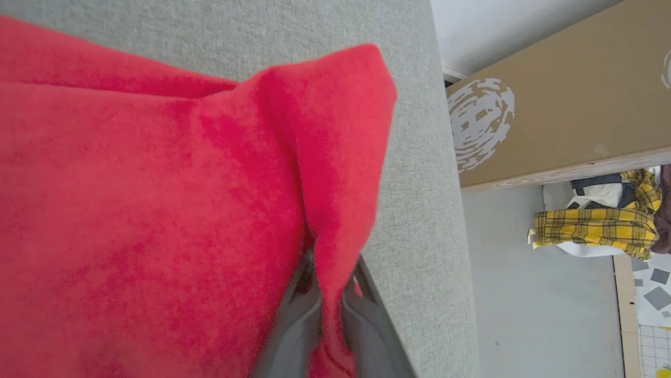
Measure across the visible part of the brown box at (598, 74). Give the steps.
Real size ≈ 25.3 cm
Endpoints: (589, 18), (614, 171)
Size in pixels = √((614 - 589)² + (171 - 18)²) = 155 px
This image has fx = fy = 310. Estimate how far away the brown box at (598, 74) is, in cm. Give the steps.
Depth = focal length · real size / size in pixels = 310 · 25.3 / 155 = 50.6 cm
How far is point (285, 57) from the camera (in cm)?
15.0
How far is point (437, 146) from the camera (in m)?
0.224
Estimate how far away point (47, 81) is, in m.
0.088
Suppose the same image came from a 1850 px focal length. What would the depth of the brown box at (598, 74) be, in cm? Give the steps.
Depth = focal length · real size / size in pixels = 1850 · 25.3 / 155 = 302.0 cm
